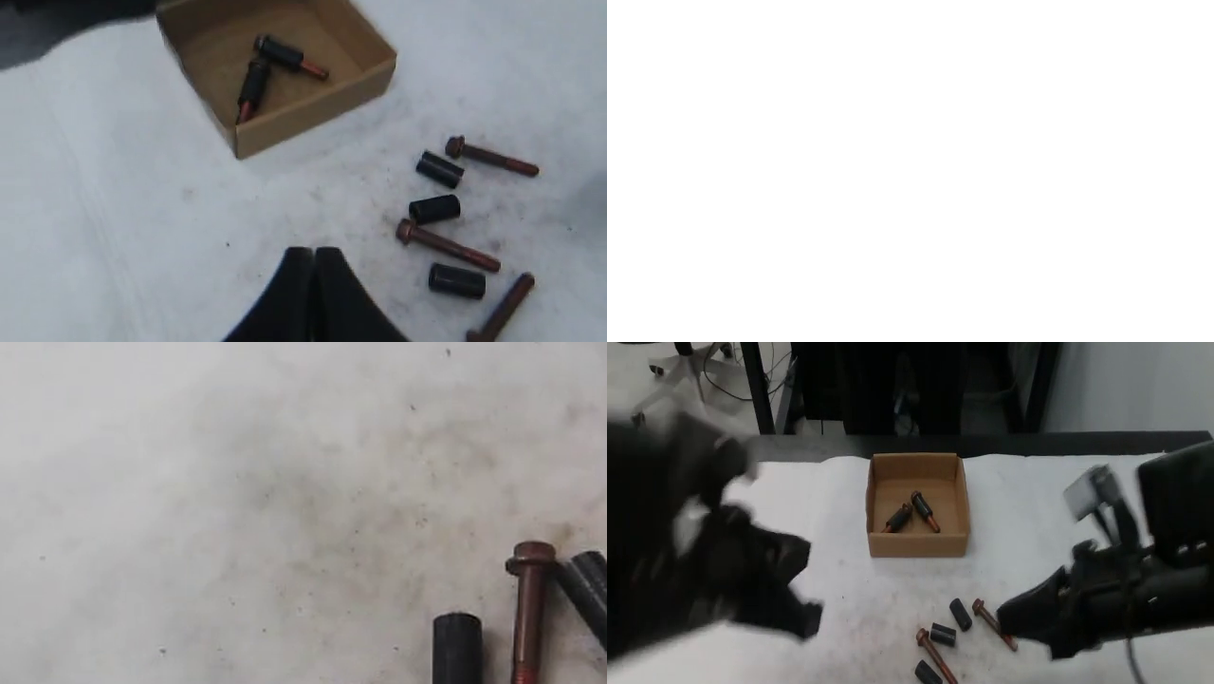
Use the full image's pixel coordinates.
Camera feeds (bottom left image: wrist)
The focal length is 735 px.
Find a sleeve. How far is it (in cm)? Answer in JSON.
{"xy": [456, 663], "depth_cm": 25.8}
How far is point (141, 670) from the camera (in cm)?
34.4
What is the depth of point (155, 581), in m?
0.367
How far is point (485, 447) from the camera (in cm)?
31.5
